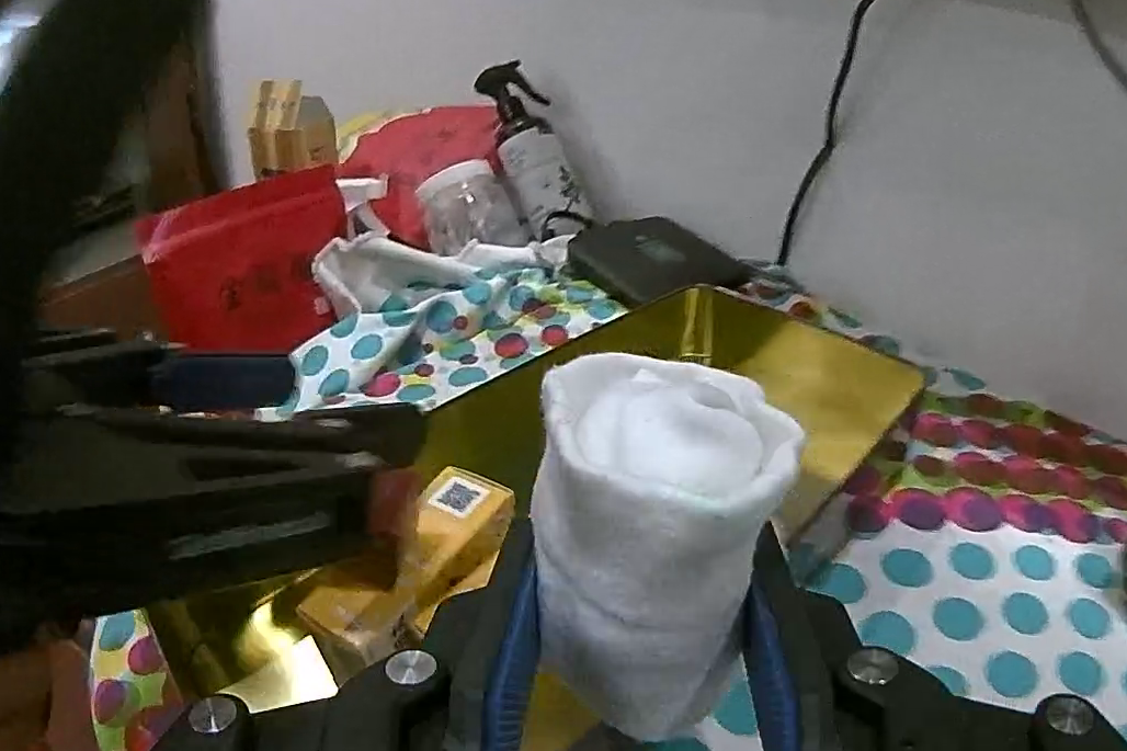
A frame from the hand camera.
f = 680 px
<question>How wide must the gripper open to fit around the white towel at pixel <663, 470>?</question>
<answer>1.3 inches.</answer>
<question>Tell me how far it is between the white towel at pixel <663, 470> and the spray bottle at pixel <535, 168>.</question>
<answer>20.3 inches.</answer>
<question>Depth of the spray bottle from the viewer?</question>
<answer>22.2 inches.</answer>
